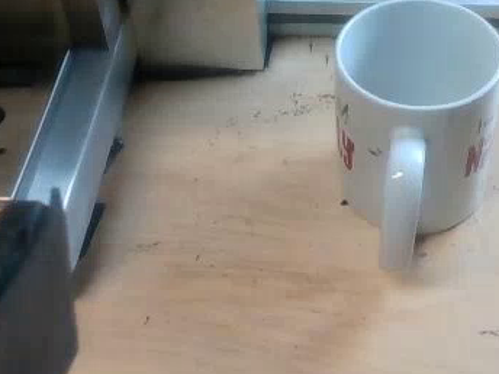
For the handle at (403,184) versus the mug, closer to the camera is the handle.
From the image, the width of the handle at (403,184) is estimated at 1.7 centimeters.
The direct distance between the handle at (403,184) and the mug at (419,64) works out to 10.2 centimeters.
